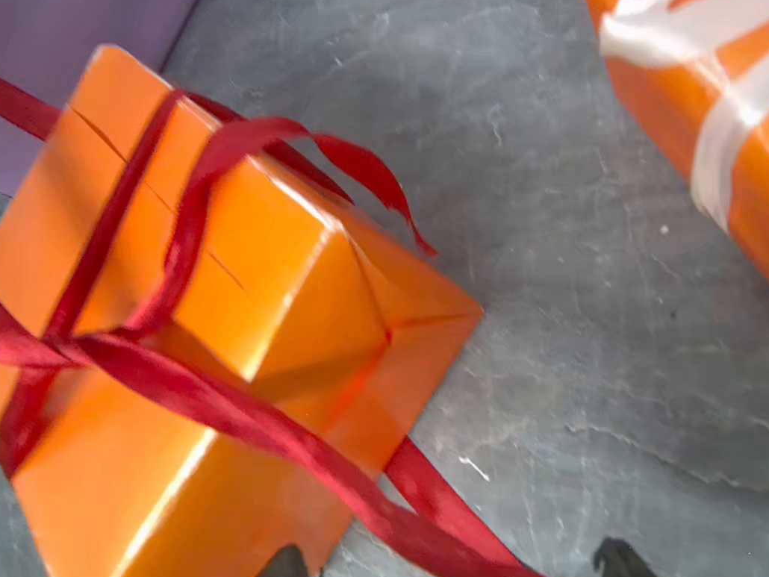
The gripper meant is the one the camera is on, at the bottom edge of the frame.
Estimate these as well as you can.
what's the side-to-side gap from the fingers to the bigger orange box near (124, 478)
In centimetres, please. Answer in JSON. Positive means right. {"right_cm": -10.0}
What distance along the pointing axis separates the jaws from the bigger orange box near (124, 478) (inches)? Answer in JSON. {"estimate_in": 1.9}
